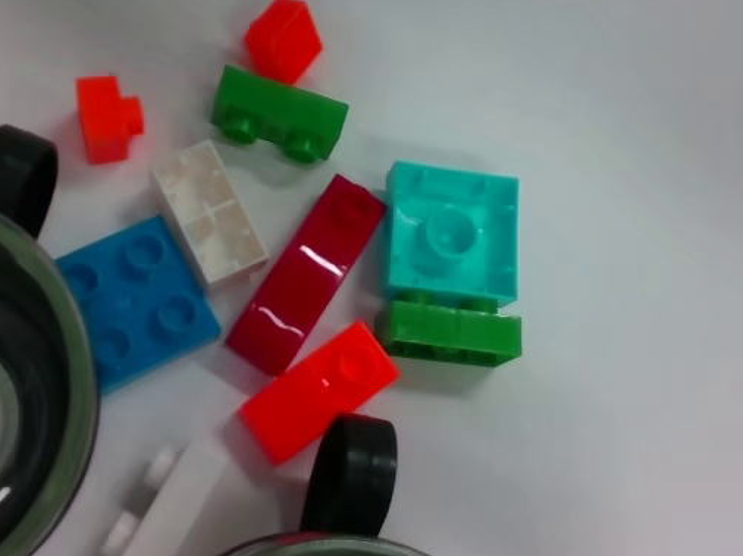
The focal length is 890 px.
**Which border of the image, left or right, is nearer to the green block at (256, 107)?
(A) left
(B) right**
A

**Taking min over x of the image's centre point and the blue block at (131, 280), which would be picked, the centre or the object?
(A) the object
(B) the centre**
A

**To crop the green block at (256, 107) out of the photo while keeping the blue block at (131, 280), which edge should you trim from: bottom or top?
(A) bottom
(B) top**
B

